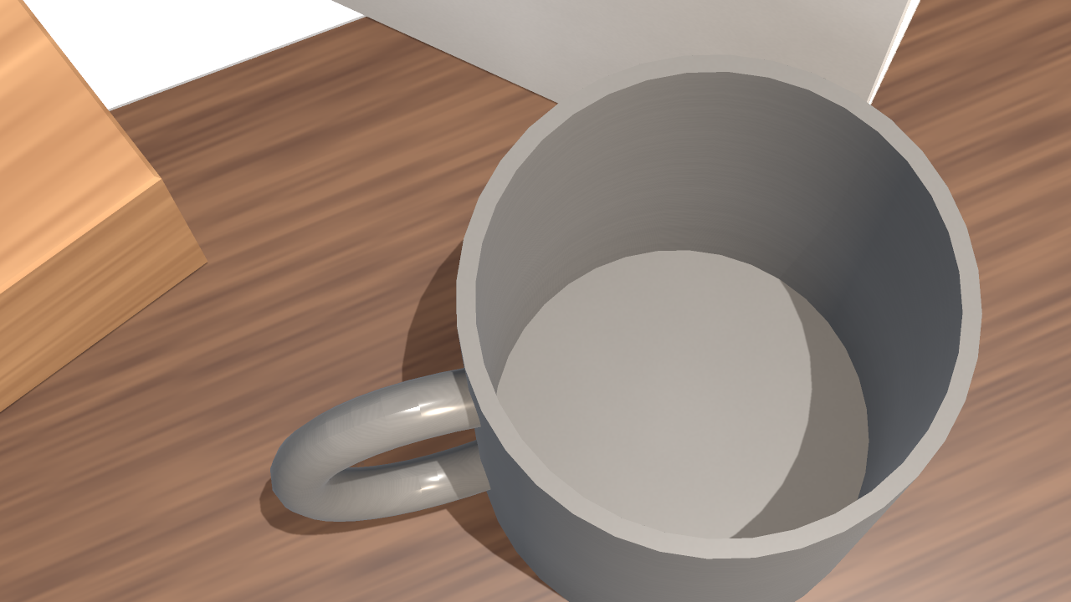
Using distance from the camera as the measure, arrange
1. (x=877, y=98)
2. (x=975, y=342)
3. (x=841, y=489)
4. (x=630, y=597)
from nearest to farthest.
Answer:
1. (x=975, y=342)
2. (x=630, y=597)
3. (x=841, y=489)
4. (x=877, y=98)

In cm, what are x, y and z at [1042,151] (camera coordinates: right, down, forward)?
(10.7, -3.2, 42.2)

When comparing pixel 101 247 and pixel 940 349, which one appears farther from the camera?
pixel 101 247

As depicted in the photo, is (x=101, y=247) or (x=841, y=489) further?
(x=841, y=489)

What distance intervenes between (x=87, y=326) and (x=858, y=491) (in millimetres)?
157

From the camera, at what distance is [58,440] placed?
0.407 metres

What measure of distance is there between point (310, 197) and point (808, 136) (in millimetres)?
126

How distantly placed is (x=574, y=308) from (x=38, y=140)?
0.368ft

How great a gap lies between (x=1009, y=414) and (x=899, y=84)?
0.244 feet

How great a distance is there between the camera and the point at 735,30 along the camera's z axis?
0.351 metres

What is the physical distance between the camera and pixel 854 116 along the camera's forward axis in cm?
32.0

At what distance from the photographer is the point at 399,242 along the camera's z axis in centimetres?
41.8

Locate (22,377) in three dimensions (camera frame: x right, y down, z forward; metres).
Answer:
(-0.102, 0.015, 0.399)

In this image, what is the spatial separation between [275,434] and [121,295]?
0.042 metres

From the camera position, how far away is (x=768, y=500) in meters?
0.398

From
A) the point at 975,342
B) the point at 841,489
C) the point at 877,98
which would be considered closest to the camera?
the point at 975,342

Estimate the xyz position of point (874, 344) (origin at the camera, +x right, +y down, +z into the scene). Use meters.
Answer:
(0.065, 0.008, 0.383)

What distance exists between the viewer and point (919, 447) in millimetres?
304

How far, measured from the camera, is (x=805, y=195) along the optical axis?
0.362 meters

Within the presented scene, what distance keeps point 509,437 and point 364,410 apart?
2.8 cm

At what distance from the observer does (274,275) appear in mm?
416

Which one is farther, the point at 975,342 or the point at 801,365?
the point at 801,365

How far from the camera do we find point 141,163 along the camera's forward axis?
14.40 inches
